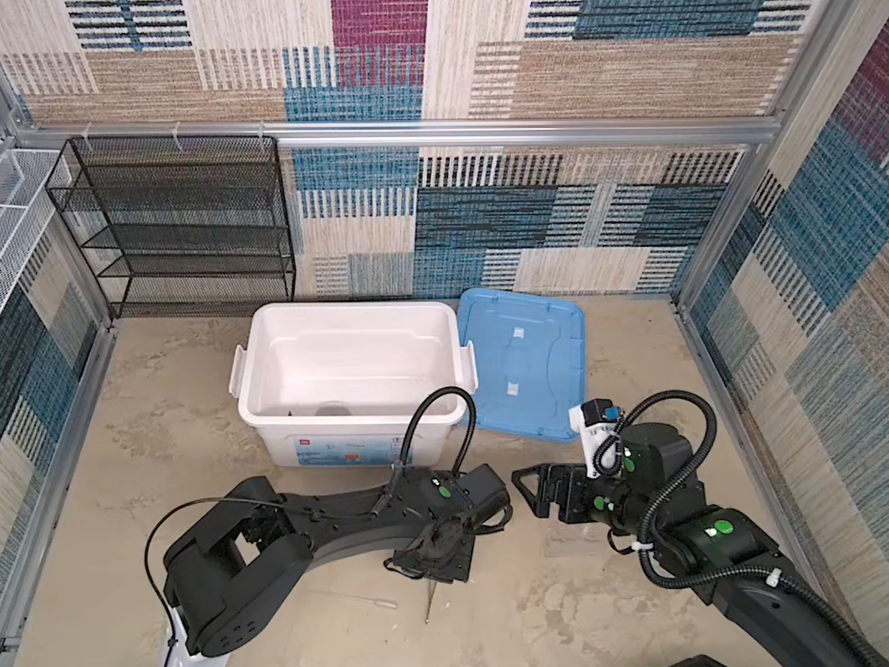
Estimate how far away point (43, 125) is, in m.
0.953
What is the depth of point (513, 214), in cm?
113.6
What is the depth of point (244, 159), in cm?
102.3
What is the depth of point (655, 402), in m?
0.699
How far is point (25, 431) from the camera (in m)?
0.983
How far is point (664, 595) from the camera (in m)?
0.865
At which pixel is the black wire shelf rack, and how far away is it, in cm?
(160, 222), 112.2 cm
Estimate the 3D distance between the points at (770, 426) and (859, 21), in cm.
61.1
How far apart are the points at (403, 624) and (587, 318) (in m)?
0.705
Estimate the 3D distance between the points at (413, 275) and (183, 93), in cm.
53.5
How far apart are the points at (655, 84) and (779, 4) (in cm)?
17.8
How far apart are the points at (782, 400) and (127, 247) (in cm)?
117.6
